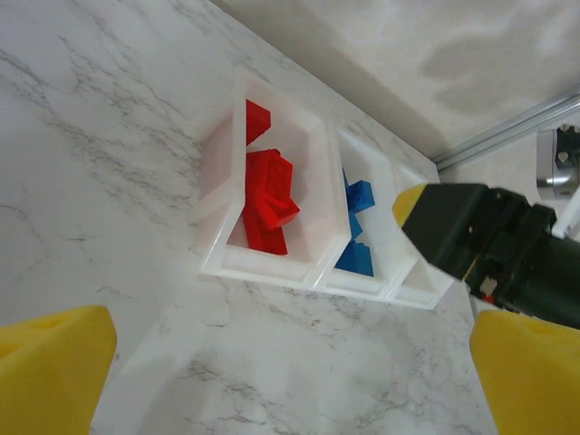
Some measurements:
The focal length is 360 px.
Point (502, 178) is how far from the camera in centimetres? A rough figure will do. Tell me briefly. Roughly 73 cm.
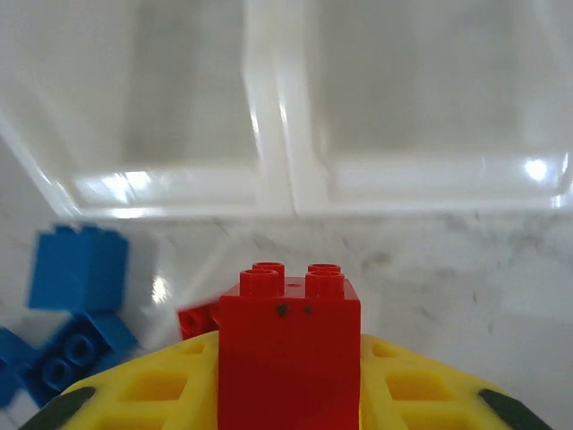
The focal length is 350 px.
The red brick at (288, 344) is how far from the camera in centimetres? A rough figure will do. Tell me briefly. Roughly 7 cm.
